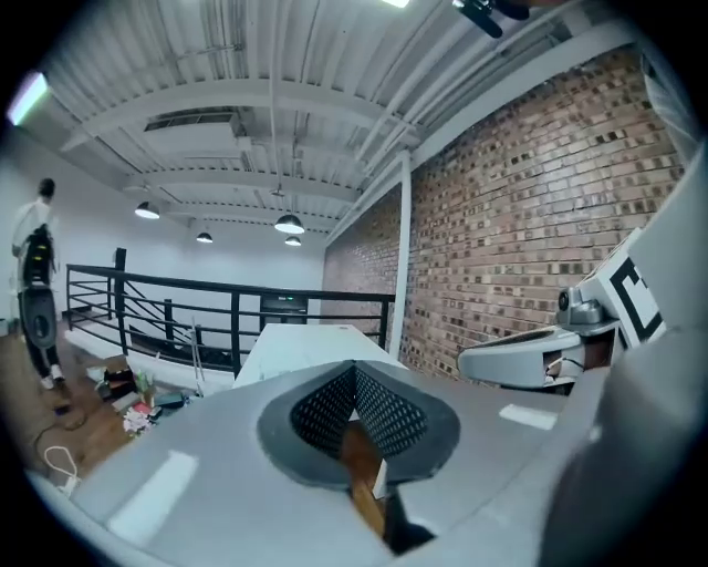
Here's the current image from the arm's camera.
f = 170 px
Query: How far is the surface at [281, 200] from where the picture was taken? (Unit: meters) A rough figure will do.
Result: 4.01m
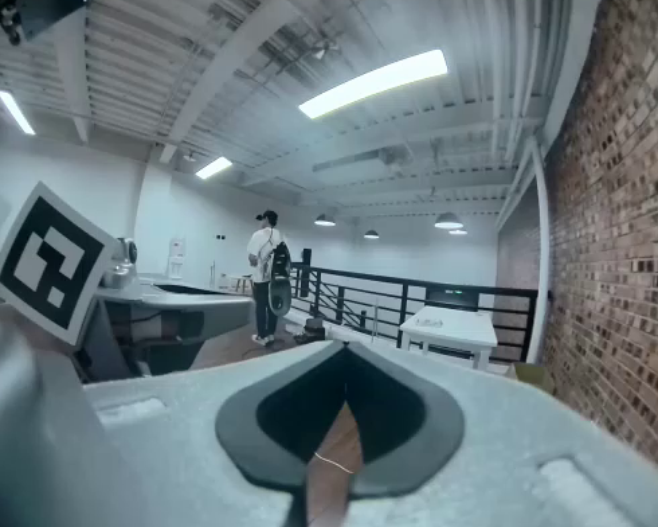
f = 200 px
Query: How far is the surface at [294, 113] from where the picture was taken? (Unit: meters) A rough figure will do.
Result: 2.28m
